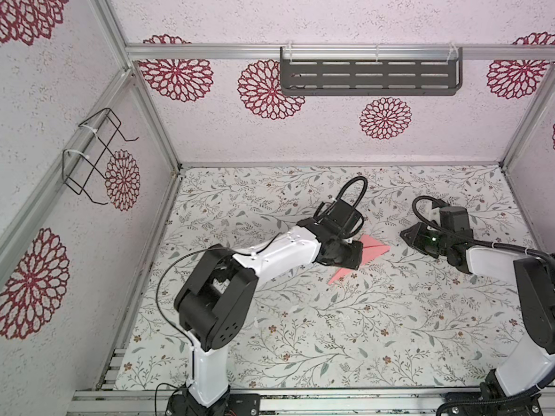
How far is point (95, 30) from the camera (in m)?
0.859
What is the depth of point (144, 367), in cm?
81.9
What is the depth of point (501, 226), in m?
1.074
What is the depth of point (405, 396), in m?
0.786
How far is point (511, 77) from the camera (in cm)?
103.5
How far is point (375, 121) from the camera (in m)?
1.164
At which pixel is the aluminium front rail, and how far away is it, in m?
(106, 413), 0.766 m
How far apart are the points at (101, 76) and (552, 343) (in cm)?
108.6
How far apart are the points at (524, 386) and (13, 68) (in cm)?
106.3
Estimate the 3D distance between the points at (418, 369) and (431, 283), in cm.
22.7
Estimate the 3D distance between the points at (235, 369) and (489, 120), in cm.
105.4
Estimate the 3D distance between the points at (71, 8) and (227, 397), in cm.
88.6
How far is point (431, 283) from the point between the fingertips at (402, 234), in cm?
15.3
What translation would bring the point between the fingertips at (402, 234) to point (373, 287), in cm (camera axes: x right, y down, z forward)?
-8.8, 13.9, -4.2
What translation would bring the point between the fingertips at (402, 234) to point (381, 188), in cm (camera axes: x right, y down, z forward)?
-2.9, -13.5, 19.2
